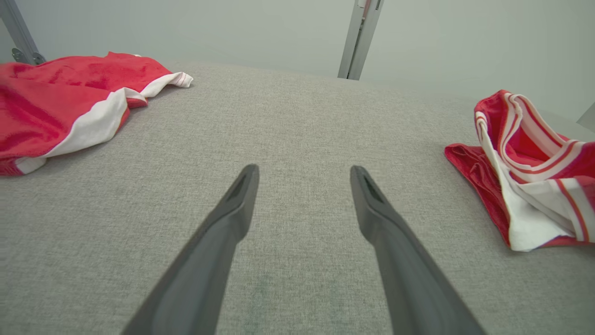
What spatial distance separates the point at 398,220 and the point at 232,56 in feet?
2.471

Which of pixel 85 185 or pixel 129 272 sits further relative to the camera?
pixel 85 185

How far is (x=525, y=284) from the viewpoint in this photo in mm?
172

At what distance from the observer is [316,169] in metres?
0.225

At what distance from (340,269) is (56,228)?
210 mm

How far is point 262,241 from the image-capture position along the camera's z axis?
17.0cm

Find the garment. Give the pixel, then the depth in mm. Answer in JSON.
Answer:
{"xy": [530, 177], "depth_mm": 197}

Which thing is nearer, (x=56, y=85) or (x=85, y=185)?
(x=85, y=185)

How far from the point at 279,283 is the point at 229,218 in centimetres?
10.2

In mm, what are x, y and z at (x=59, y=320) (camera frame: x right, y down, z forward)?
(-142, 96, 123)

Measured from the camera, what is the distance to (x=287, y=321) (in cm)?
14.1

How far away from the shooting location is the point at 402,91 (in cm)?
41.9

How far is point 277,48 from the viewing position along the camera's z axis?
2.254 feet

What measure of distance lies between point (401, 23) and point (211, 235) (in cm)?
78.8

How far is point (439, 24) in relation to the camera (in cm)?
64.7

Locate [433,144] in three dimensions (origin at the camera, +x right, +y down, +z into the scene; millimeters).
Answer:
(171, -21, 283)

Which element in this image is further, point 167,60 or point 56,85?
point 167,60

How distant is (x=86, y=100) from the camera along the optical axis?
22.5cm
